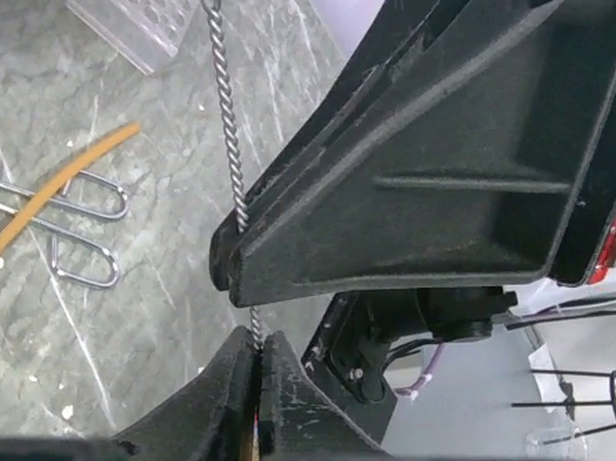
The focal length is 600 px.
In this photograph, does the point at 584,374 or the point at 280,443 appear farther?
the point at 584,374

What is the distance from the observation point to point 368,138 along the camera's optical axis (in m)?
0.113

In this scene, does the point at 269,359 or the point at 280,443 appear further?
the point at 269,359

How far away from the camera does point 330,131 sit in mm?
120

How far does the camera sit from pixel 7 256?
13.19 inches

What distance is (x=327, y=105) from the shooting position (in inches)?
4.92

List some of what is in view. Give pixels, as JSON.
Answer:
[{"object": "wire", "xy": [226, 101]}]

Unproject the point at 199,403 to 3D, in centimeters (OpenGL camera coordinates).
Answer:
(-1.7, -2.7, -9.2)

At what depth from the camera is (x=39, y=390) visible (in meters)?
0.327

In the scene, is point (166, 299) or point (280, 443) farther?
point (166, 299)

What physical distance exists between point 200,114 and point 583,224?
0.397 metres

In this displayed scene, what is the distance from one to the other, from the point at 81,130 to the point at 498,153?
0.330m

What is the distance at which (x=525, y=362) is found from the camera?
89.4 cm

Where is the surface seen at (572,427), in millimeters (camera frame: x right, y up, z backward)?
(399, -298, -891)

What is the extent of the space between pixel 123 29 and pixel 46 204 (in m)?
0.146

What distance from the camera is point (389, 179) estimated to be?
0.122 metres

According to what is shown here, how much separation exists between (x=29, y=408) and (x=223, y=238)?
0.265 m

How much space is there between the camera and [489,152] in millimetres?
136
